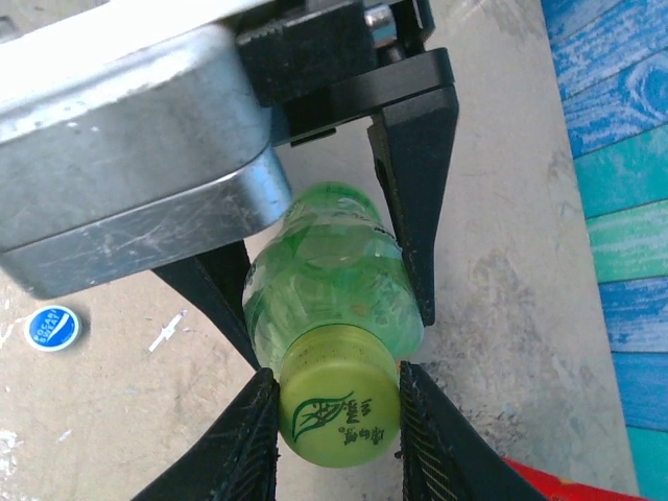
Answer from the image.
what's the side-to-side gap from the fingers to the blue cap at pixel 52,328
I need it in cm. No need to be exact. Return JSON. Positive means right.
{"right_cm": -18}

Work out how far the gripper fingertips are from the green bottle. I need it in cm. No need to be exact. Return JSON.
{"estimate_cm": 3}

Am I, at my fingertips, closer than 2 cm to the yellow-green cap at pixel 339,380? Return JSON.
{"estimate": true}

